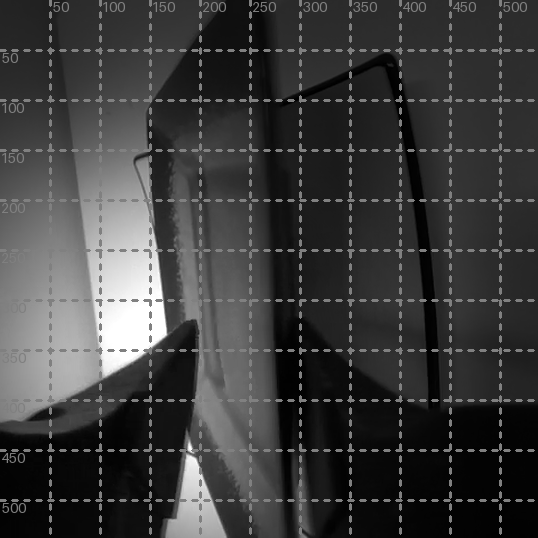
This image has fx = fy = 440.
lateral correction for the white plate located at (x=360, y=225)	right
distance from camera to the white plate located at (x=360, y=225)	18 cm
